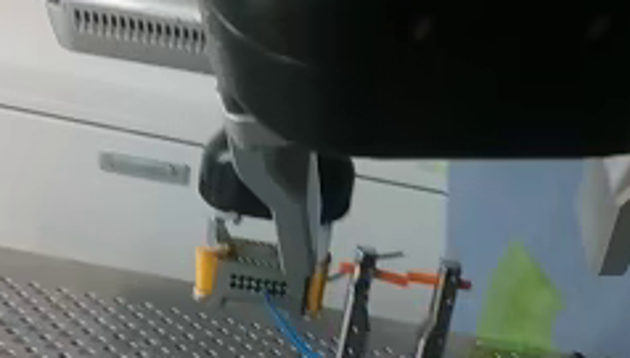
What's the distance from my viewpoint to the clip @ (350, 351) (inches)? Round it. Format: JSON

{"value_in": 9}

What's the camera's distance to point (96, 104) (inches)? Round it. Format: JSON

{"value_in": 44}

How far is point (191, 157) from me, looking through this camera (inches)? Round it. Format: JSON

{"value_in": 44}

